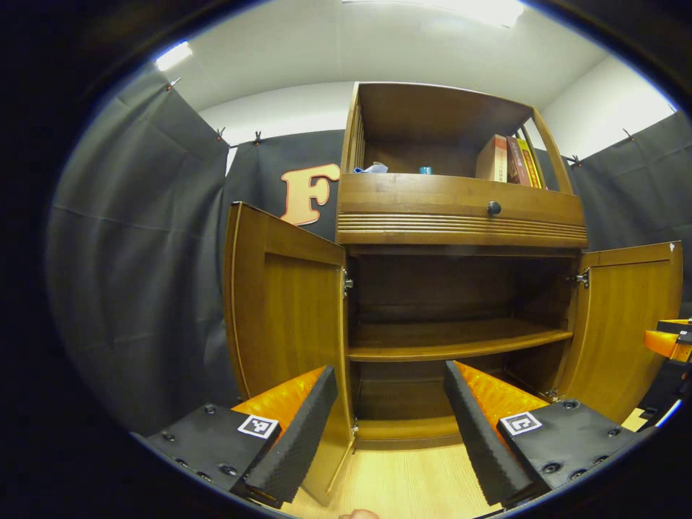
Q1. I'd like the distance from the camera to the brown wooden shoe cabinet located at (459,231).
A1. 36.7 cm

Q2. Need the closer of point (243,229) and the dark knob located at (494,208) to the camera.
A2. Point (243,229)

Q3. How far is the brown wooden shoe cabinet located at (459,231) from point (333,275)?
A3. 23.5 cm

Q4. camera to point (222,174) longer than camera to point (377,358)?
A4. Yes

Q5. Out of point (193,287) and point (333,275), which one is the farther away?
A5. Point (193,287)

